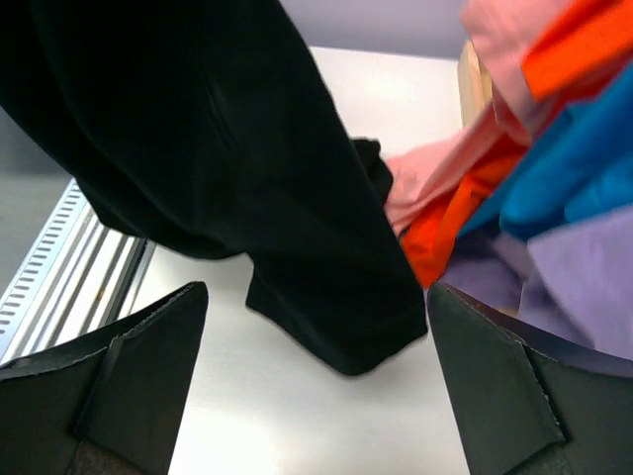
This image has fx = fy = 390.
Measured from the camera, is the spot at [18, 318] farther than the spot at [4, 182]? True or false?

false

Measured from the camera, is the spot at [45, 159] farther than the spot at [109, 366]? True or false?

true

Measured from the camera, is the spot at [127, 257] farther than the spot at [573, 448]? True or false?

true

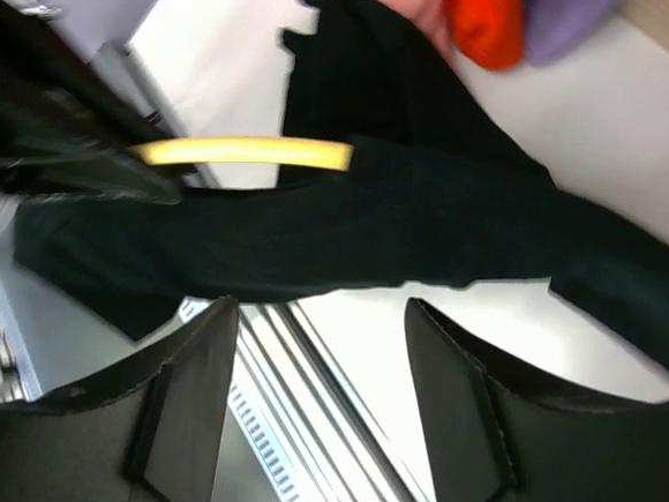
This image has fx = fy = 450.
Measured from the camera, is the spot at [276, 435] farther than the spot at [94, 1]? True or false?

false

Measured from the camera, is the spot at [495, 231] farther than the spot at [283, 92]? True or false?

false

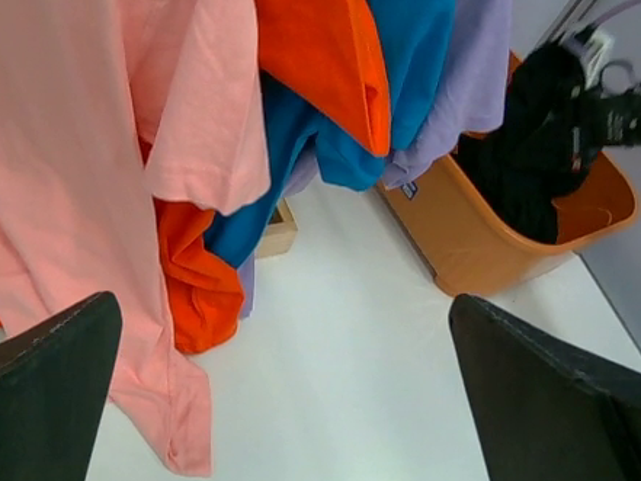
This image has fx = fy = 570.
Measured from the camera, is the spot at [214, 225] farther than the spot at [53, 371]? True or false?

true

Measured from the camera, is the spot at [29, 446] farther than the spot at [592, 314]? True or false?

false

